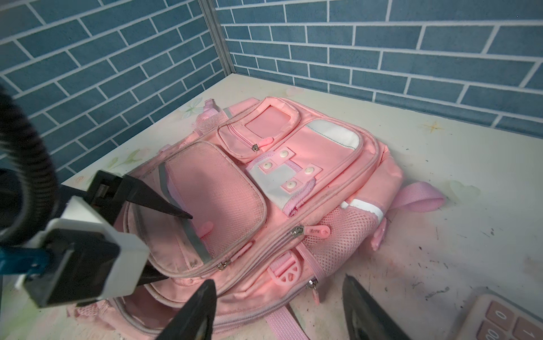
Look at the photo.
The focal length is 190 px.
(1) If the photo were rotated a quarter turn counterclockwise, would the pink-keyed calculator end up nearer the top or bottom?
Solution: top
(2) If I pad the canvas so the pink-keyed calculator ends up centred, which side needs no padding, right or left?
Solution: left
